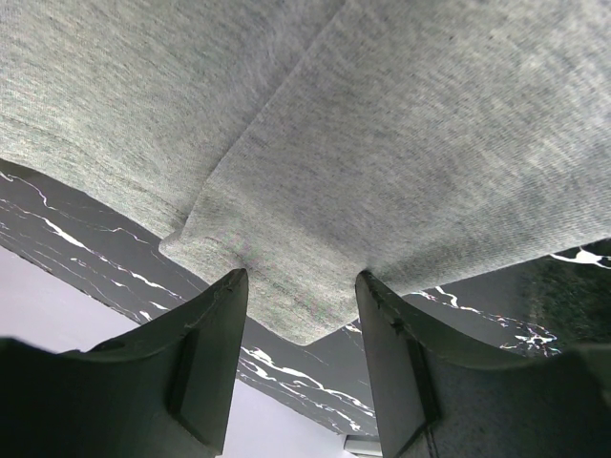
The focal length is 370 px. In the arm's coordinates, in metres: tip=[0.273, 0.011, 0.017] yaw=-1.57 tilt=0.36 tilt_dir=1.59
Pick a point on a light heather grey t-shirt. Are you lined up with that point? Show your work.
Light heather grey t-shirt: at (306, 143)
Going straight down, the gripper lands at: (304, 275)
Error right in the image ~ -0.001 m
Error up in the image ~ 0.062 m
Image right, in the arm's axes = (cos(yaw), sin(yaw)) = (cos(-1.57), sin(-1.57)) = (0.001, -1.000)
Image up, in the arm's axes = (-sin(yaw), cos(yaw)) = (1.000, 0.001)
Move = error right * image right + error up * image up = -0.001 * (0.001, -1.000) + 0.062 * (1.000, 0.001) = (0.062, 0.001) m
Goal = tip + move = (0.273, 0.011) + (0.062, 0.001) = (0.335, 0.012) m
Length of the move = sqrt(0.062**2 + 0.001**2) = 0.062 m
Lined up (within 0.02 m)? 0.062 >= 0.02, so no
